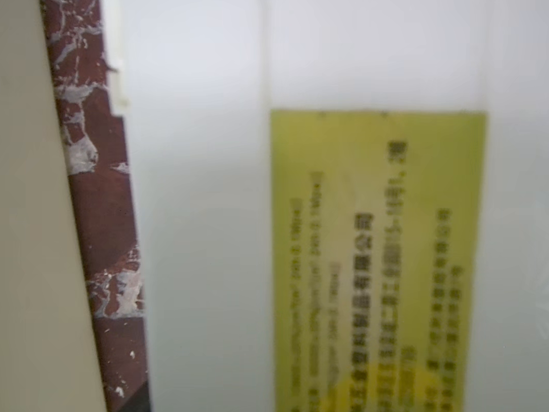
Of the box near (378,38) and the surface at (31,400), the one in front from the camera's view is the box near (378,38).
